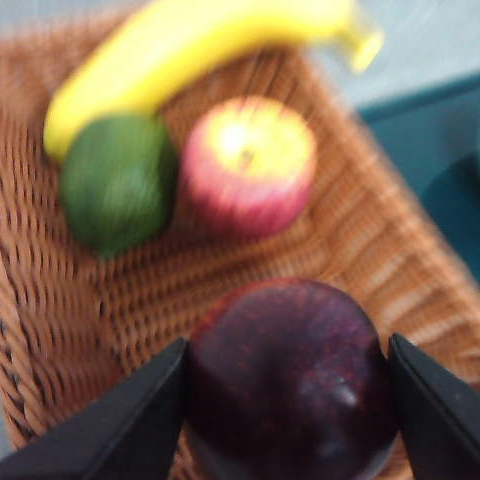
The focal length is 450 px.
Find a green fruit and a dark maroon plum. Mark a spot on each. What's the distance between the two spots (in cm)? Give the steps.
Green fruit: at (117, 180), depth ≈ 22.2 cm
Dark maroon plum: at (290, 385), depth ≈ 9.8 cm
Difference in the image plane ≈ 10.4 cm
Depth difference = 22.2 - 9.8 = 12.4 cm
Straight-line distance = √(difference in the image plane² + depth difference²) = √(10.4² + 12.4²) = 16.2 cm
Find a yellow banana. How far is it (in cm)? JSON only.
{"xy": [184, 49], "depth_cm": 25.1}
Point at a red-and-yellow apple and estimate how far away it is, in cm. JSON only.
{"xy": [249, 165], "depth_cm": 21.8}
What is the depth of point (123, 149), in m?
0.228
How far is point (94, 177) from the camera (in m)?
0.222
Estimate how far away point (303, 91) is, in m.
0.268
